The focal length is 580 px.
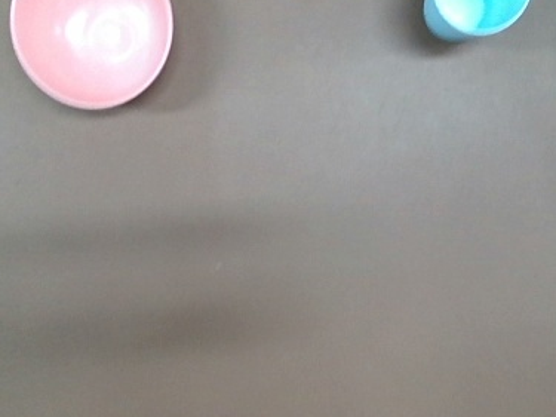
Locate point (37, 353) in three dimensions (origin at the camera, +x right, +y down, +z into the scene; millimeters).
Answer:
(-237, 144, 561)

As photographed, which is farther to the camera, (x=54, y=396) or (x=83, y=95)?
(x=54, y=396)

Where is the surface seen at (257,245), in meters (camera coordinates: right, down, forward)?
(-0.019, 0.036, 0.542)

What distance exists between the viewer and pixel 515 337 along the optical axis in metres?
0.543

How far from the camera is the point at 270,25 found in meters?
0.522

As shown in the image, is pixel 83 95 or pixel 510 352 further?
pixel 510 352

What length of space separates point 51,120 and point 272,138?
0.204m

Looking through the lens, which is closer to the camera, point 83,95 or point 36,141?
point 83,95

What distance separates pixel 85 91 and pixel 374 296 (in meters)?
0.320

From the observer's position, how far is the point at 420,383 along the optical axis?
551mm

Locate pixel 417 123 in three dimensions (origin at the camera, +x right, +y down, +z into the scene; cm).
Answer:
(12.7, -7.6, 52.6)

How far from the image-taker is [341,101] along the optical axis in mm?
527

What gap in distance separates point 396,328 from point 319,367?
8.4 centimetres

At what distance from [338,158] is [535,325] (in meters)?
0.250

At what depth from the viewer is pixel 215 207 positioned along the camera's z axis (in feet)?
1.772

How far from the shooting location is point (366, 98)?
0.526 m

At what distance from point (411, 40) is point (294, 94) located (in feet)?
0.376

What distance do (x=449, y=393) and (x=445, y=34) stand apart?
33.6 centimetres

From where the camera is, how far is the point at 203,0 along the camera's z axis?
52.1 centimetres

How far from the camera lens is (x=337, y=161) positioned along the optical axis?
532mm

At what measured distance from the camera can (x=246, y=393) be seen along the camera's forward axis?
0.558 m
